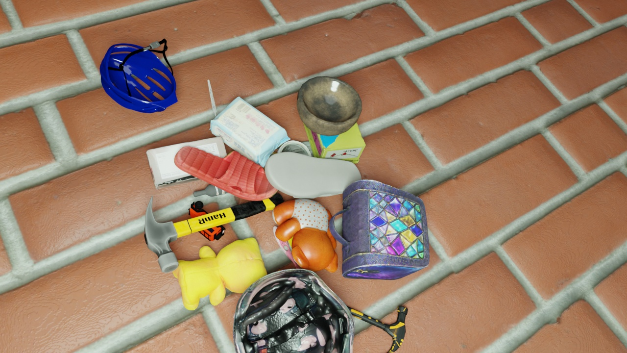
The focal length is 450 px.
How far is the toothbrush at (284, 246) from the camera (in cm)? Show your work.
Edge pixels: (275, 225), (299, 267)
Actual span across the view ≈ 11.3 cm
Span in the image = √((299 − 275)² + (267 − 225)²) = 48 px
Depth = focal length × actual span / span in the image = 450 × 11.3 / 48 = 105.9 cm
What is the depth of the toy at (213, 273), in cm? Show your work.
Edge pixels: (179, 285), (262, 257)
Actual span across the view ≈ 18.7 cm
Span in the image = √((262 − 179)² + (285 − 257)²) = 88 px
Depth = focal length × actual span / span in the image = 450 × 18.7 / 88 = 95.6 cm
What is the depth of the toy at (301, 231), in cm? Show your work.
Edge pixels: (305, 198), (305, 269)
Actual span across the view ≈ 16.0 cm
Span in the image = 269 − 198 = 71 px
Depth = focal length × actual span / span in the image = 450 × 16.0 / 71 = 101.4 cm
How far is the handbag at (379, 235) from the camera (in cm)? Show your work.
Edge pixels: (329, 228), (427, 228)
Actual span across the view ≈ 22.5 cm
Span in the image = 427 − 329 = 98 px
Depth = focal length × actual span / span in the image = 450 × 22.5 / 98 = 103.3 cm
